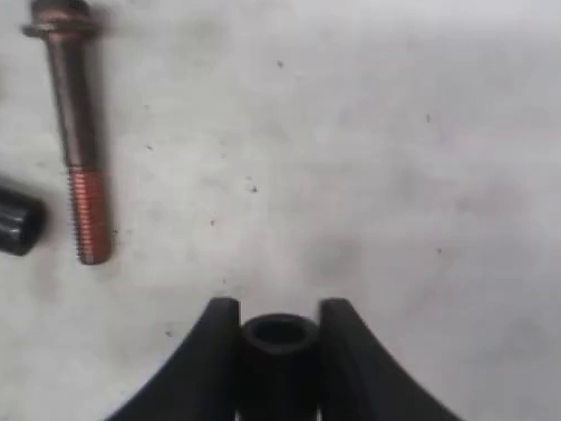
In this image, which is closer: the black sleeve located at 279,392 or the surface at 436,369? The black sleeve located at 279,392 is closer to the camera.
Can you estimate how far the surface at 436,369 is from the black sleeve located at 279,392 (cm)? About 8.6cm, straight-line.
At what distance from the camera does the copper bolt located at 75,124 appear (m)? The depth is 0.152m.
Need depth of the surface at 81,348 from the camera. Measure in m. I'd estimate 0.170m.
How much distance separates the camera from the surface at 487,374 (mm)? Approximately 173mm.
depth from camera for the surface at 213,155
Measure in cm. Looks like 16.2cm.
